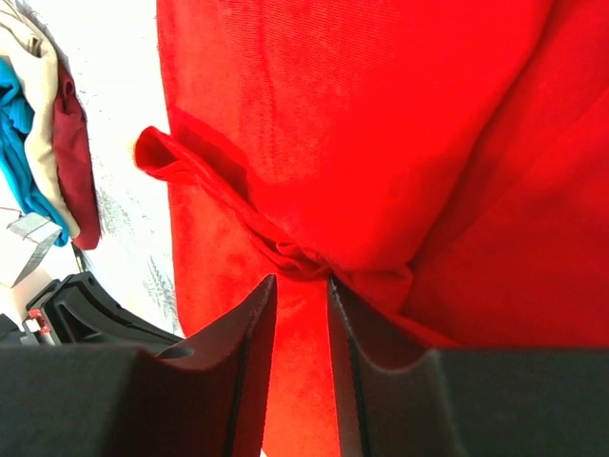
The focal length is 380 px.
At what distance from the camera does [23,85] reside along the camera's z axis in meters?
0.387

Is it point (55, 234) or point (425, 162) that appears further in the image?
point (55, 234)

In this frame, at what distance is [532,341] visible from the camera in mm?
106

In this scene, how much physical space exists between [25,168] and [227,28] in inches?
15.97

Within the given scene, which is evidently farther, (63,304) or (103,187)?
(103,187)

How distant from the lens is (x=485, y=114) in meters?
0.094

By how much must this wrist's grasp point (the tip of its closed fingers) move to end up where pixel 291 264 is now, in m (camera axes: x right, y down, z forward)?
(-0.004, -0.006, 0.013)

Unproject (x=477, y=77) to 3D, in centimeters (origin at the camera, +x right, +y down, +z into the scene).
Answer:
(4.3, -3.9, 9.3)

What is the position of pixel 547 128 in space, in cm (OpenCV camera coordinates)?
(5.8, -2.5, 8.8)

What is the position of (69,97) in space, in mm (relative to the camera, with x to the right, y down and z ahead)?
(-249, -143, 392)

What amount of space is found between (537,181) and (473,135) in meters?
0.019

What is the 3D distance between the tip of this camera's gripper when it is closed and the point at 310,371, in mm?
61

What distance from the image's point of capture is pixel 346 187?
0.411ft

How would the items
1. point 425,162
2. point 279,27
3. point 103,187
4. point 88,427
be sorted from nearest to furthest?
point 88,427, point 425,162, point 279,27, point 103,187

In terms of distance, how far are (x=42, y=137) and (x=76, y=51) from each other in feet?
0.371

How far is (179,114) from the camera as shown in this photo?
197 millimetres

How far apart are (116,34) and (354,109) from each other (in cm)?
23.7

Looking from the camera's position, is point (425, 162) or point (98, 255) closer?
point (425, 162)

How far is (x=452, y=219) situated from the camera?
0.114m

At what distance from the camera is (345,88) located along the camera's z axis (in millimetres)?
116

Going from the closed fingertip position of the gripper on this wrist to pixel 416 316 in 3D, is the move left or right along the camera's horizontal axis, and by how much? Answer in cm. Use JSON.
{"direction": "right", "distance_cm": 4.2}

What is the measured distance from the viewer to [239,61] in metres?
0.149

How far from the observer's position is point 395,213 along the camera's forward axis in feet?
0.383

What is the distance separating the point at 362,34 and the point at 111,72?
26.6 cm

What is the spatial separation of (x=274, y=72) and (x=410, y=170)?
0.064m

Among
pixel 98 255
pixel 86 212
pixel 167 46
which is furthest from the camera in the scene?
pixel 98 255

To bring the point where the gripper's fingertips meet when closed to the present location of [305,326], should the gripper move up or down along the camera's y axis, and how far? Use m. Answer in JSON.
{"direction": "down", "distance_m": 0.025}
